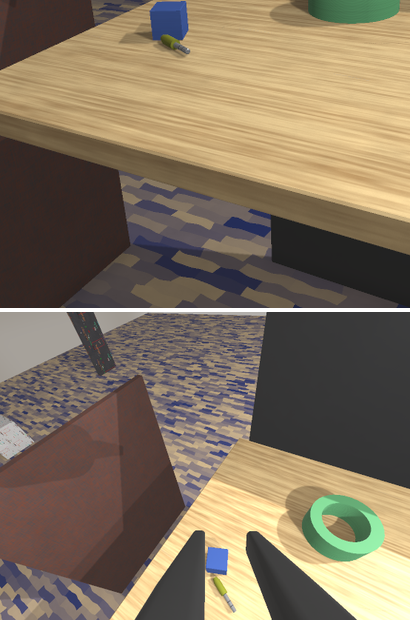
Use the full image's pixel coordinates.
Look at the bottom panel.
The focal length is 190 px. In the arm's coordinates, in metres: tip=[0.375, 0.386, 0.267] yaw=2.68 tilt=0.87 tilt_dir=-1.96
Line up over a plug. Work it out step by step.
Plug: pixel (224, 592)
Going straight down, the gripper lands at: (224, 592)
Gap right in the image ≈ -0.002 m
Gap up in the image ≈ -0.001 m
Image right, in the arm's axes = (cos(yaw), sin(yaw)) = (cos(2.68), sin(2.68)) = (-0.895, 0.445)
Image up, in the arm's axes = (-sin(yaw), cos(yaw)) = (-0.445, -0.895)
Move = gap right · image right + gap up · image up = -0.002 · (-0.895, 0.445) + (-0.001) · (-0.445, -0.895) = (0.002, 0.000) m
Target = tip + move = (0.375, 0.386) + (0.002, 0.000) = (0.377, 0.386) m
Distance to move = √(0.002² + 0.000²) = 0.002 m
Lined up to begin with (within 0.02 m)? 0.002 < 0.02, so yes
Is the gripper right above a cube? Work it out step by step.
Cube: pixel (217, 561)
Going straight down, the gripper lands at: (224, 592)
Gap right in the image ≈ -0.011 m
Gap up in the image ≈ 0.044 m
Image right, in the arm's axes = (cos(yaw), sin(yaw)) = (cos(2.68), sin(2.68)) = (-0.895, 0.445)
Image up, in the arm's axes = (-sin(yaw), cos(yaw)) = (-0.445, -0.895)
Move = gap right · image right + gap up · image up = -0.011 · (-0.895, 0.445) + 0.044 · (-0.445, -0.895) = (-0.010, -0.044) m
Target = tip + move = (0.375, 0.386) + (-0.010, -0.044) = (0.365, 0.342) m
Distance to move = √((-0.010)² + (-0.044)²) = 0.045 m
Lined up (within 0.02 m)? 0.045 ≥ 0.02, so no
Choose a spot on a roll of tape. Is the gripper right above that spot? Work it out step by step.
Roll of tape: pixel (352, 516)
Going straight down, the gripper lands at: (224, 592)
Gap right in the image ≈ 0.252 m
Gap up in the image ≈ 0.130 m
Image right, in the arm's axes = (cos(yaw), sin(yaw)) = (cos(2.68), sin(2.68)) = (-0.895, 0.445)
Image up, in the arm's axes = (-sin(yaw), cos(yaw)) = (-0.445, -0.895)
Move = gap right · image right + gap up · image up = 0.252 · (-0.895, 0.445) + 0.130 · (-0.445, -0.895) = (-0.283, -0.004) m
Target = tip + move = (0.375, 0.386) + (-0.283, -0.004) = (0.092, 0.382) m
Distance to move = √((-0.283)² + (-0.004)²) = 0.283 m
Lined up (within 0.02 m)? 0.283 ≥ 0.02, so no
